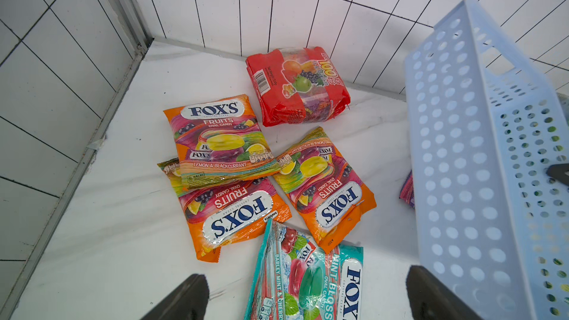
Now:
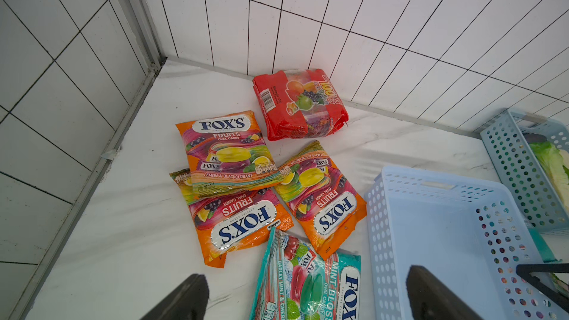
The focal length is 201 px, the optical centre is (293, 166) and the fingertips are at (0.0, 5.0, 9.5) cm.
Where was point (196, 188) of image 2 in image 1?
[185, 179]
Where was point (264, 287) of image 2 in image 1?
[261, 281]
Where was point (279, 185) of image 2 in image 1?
[278, 174]
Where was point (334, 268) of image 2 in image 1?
[335, 261]
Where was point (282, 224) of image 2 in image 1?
[279, 216]
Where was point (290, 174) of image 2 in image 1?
[290, 163]
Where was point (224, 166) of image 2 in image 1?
[215, 155]
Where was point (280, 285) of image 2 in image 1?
[277, 279]
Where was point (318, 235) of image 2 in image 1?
[320, 228]
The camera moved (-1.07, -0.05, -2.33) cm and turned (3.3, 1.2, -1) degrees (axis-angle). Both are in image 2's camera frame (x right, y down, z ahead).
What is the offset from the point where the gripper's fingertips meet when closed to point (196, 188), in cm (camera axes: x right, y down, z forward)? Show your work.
In image 1: (185, 179)
Lens distortion: small
Corrected for the turn = (185, 179) rotated by (-3.3, -1.2, 1) degrees = (179, 189)
Disparity in x = 179 - 196 = -17 px
Pixels from centre = 179 - 293 = -114 px
Depth = (focal length · move right - pixels from centre · move ahead) / disparity = (201 · (-1.07) - (-114) · (-2.33)) / (-17) = (-215.07 - 265.62) / (-17) = -480.69 / (-17) = 28.3 cm
Right of the camera ≈ -13.8 cm
Down from the camera ≈ 2.9 cm
From the fingertips = (right, down, depth) - fingertips = (-13.8, 2.9, 28.3) - (0.0, 5.0, 9.5) = (-13.8, -2.1, 18.8) cm
Would the fingertips close on that exact spot? no
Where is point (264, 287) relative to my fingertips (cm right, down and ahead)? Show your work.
In image 1: (261, 281)
Lens distortion: small
Corrected for the turn = (261, 281) rotated by (-3.3, -1.2, 1) degrees = (253, 297)
Disparity in x = 253 - 264 = -11 px
Pixels from centre = 253 - 293 = -40 px
Depth = (focal length · move right - pixels from centre · move ahead) / disparity = (201 · (-1.07) - (-40) · (-2.33)) / (-11) = (-215.07 - 93.2) / (-11) = -308.27 / (-11) = 28.0 cm
Right of the camera ≈ -4.1 cm
Down from the camera ≈ 15.7 cm
From the fingertips = (right, down, depth) - fingertips = (-4.1, 15.7, 28.0) - (0.0, 5.0, 9.5) = (-4.1, 10.7, 18.5) cm
Would the fingertips close on that exact spot? no
